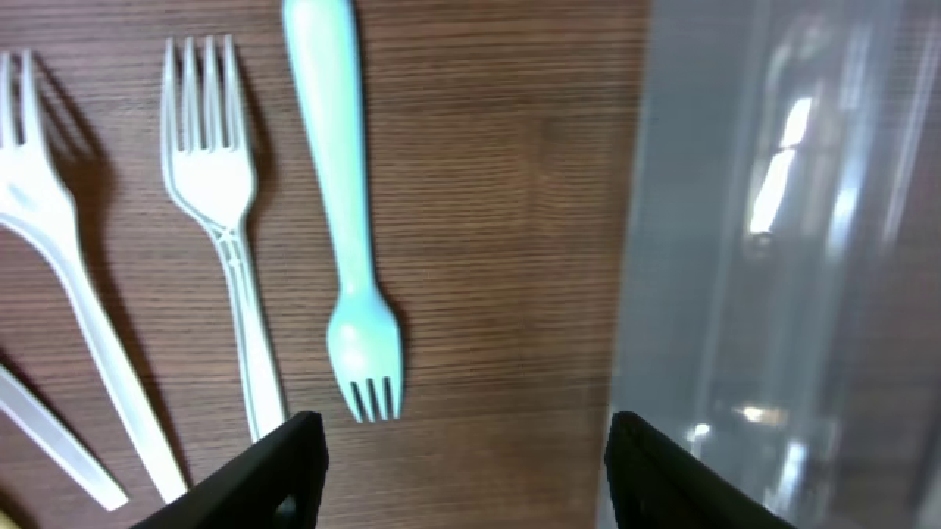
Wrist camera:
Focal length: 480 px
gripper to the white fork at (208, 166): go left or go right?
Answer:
Left.
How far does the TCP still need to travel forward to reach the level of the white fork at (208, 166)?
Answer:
8.5 centimeters.
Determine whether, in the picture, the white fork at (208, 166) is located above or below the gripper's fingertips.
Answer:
Above.
